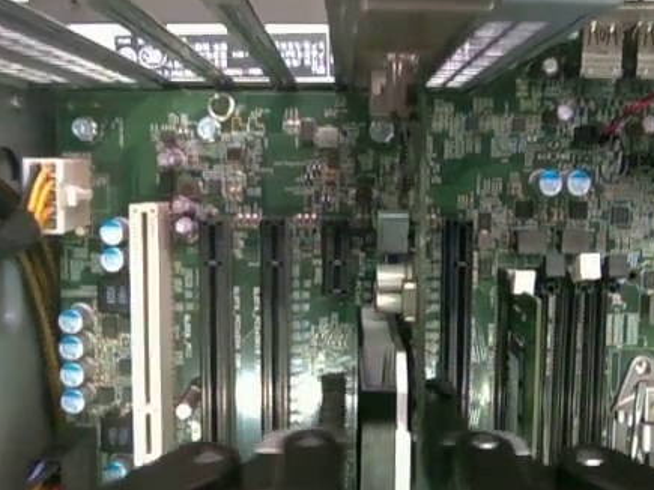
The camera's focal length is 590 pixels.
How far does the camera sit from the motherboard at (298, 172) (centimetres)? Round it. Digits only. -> 20
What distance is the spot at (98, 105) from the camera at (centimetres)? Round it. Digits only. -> 20
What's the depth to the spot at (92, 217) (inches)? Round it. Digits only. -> 8
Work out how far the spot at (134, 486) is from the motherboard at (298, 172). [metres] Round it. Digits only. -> 0.13
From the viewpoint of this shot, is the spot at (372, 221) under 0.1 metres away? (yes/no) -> No
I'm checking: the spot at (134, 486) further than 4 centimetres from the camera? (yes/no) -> Yes
